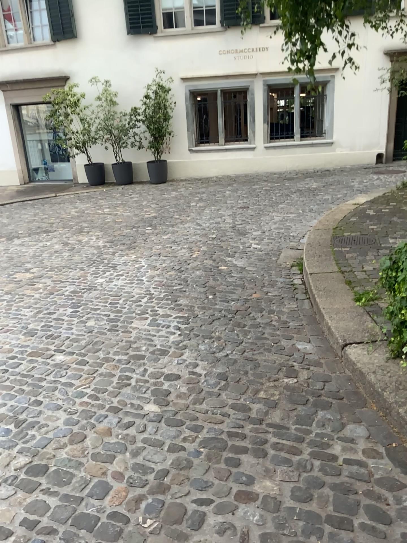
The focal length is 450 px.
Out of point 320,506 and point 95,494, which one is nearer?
point 320,506

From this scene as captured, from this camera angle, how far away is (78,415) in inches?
97.1

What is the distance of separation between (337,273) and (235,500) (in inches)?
101

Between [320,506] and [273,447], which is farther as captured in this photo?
[273,447]

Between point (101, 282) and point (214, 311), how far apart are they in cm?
149

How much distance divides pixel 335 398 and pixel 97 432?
1.27m

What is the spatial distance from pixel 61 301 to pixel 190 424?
2.33 metres

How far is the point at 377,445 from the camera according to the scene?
2045mm

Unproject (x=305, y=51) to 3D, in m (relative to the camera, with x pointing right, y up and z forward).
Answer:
(0.53, 1.11, 2.32)

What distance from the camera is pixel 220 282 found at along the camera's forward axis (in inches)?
173

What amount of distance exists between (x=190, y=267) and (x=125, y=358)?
196cm

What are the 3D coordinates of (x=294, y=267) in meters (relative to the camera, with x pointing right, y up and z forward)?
(0.96, -0.02, 4.71)

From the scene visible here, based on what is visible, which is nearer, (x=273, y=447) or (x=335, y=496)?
(x=335, y=496)

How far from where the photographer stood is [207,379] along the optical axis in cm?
272

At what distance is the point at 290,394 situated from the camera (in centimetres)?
249

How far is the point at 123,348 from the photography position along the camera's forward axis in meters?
3.21

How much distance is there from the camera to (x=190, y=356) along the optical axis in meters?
3.02

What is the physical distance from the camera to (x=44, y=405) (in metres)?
2.59

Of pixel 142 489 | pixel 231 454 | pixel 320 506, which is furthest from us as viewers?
pixel 231 454

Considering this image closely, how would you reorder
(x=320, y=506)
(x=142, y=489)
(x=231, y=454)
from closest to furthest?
1. (x=320, y=506)
2. (x=142, y=489)
3. (x=231, y=454)

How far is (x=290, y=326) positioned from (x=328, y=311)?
30cm

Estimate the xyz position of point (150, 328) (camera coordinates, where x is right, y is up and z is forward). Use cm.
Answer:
(-40, -49, 348)

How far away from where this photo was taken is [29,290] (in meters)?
4.58
